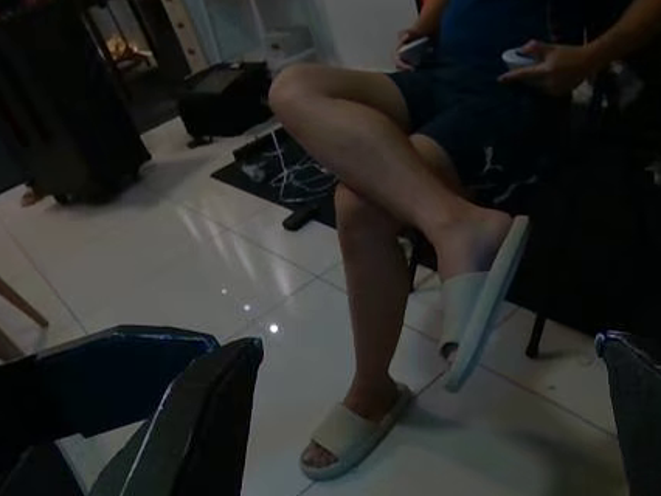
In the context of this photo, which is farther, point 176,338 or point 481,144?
point 481,144

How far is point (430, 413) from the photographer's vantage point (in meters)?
1.194

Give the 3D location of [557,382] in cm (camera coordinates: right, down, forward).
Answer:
(42.2, 24.8, 114.8)

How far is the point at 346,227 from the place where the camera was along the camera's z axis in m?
0.979

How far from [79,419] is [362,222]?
2.641 ft

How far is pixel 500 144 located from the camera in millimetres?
1010

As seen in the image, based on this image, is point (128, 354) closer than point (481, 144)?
Yes

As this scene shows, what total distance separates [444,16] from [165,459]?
1232 millimetres

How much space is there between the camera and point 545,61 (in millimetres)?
1002

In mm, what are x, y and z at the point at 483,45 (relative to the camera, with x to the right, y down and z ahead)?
(264, -349, 1086)

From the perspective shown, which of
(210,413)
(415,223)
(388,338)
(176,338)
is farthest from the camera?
(388,338)

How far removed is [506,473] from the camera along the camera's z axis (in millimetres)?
1026

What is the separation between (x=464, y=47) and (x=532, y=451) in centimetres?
71.1

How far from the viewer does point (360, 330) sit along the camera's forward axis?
108.0 cm

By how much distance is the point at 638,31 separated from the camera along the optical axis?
1.020 meters

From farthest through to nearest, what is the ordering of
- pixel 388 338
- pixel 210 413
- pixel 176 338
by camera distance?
1. pixel 388 338
2. pixel 176 338
3. pixel 210 413

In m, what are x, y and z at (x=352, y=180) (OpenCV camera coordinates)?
(0.034, -0.099, 0.932)

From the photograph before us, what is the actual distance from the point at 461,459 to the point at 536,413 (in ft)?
0.525

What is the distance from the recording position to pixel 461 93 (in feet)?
3.530

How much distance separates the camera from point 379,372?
3.759ft

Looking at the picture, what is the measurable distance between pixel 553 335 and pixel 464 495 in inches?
15.57

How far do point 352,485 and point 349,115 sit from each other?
63.9 centimetres

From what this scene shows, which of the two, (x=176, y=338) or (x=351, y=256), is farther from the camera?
(x=351, y=256)
